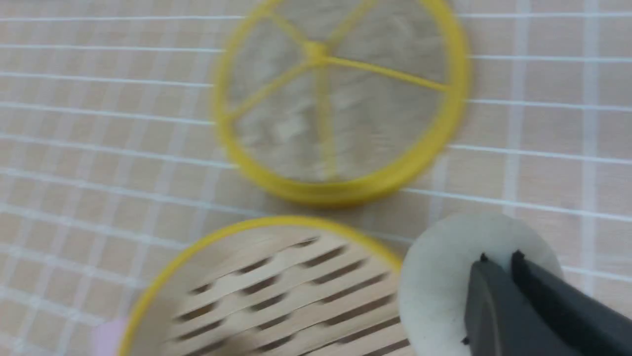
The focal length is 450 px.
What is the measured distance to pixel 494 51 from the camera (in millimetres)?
356

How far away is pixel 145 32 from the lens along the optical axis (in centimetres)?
49.8

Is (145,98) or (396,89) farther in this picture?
(145,98)

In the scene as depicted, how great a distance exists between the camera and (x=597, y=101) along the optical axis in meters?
0.32

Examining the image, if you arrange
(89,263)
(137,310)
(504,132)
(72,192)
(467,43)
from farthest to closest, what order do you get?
(72,192), (89,263), (467,43), (504,132), (137,310)

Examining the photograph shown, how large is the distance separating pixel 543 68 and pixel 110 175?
399mm

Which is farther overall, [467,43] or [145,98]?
[145,98]

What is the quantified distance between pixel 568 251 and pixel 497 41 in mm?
172

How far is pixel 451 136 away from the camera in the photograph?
13.55 inches

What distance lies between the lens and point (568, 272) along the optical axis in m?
0.29

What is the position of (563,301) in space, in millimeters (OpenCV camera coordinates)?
(47, 23, 89)

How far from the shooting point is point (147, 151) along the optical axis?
0.44 metres

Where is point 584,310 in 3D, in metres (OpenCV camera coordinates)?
(0.050, 0.024, 0.086)

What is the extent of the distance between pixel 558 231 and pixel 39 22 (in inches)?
25.07

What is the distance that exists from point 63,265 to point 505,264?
43.4 centimetres

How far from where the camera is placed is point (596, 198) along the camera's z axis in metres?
0.30

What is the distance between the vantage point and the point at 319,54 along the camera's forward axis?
1.216 feet

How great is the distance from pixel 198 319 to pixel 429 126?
0.709 ft

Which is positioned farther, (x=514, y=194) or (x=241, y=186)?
(x=241, y=186)

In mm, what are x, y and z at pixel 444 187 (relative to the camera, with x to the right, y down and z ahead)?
(88, 1, 334)

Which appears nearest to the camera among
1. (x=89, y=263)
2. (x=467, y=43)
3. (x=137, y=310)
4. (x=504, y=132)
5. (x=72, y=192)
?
(x=137, y=310)

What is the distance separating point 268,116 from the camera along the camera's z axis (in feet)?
1.22

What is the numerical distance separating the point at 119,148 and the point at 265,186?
0.20 meters
